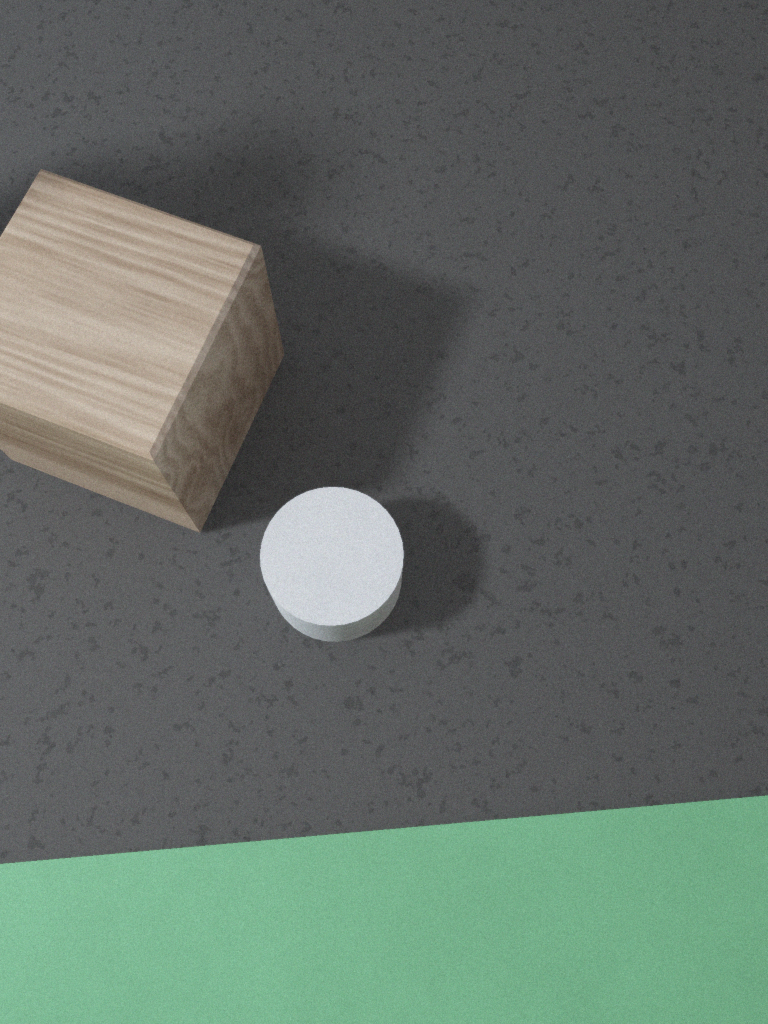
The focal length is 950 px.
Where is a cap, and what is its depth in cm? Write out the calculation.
Position in the image: (333, 563)
Endpoints: (301, 495), (369, 631)
Apparent size = √((369 - 301)² + (631 - 495)²) = 152 px
True size ≈ 4.0 cm
Depth = focal length × true size / apparent size = 950 × 4.0 / 152 = 25.0 cm
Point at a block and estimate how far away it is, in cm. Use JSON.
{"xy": [130, 347], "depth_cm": 22.1}
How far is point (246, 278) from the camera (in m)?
0.23
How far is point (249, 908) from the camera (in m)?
0.24
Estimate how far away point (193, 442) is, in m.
0.23
